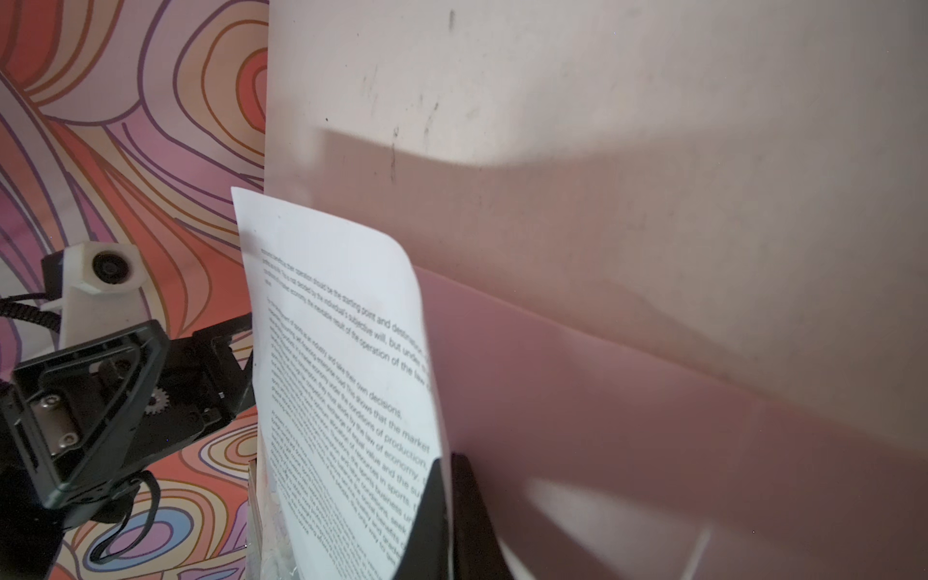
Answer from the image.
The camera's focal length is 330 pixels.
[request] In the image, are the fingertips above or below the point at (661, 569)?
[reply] The fingertips appear above the point at (661, 569) in the image.
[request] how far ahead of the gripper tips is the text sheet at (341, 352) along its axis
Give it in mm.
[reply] 51 millimetres ahead.
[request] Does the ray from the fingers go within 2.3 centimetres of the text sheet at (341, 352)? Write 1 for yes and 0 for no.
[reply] 0
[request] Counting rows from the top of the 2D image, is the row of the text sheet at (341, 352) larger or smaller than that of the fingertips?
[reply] The row number is smaller for the text sheet at (341, 352).
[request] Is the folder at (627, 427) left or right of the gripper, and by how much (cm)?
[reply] 3.8 centimetres right to line up with the folder at (627, 427).
